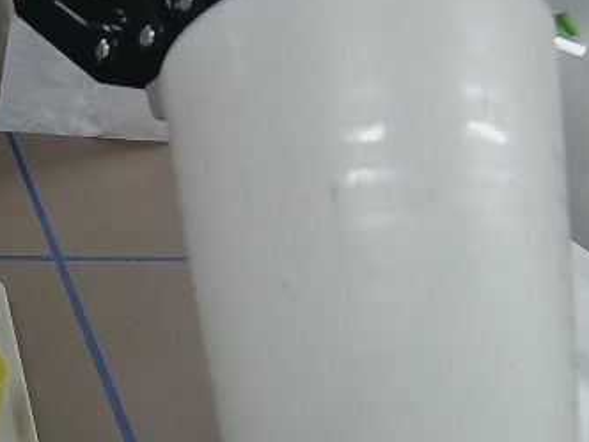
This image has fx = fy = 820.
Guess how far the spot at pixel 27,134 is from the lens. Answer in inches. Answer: Around 48 in
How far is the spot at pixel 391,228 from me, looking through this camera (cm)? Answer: Around 13 cm
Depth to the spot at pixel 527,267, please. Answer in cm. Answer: Around 14 cm
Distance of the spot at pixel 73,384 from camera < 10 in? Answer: No
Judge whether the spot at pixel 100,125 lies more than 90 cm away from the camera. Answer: Yes
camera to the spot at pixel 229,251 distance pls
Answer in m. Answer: Around 0.14 m
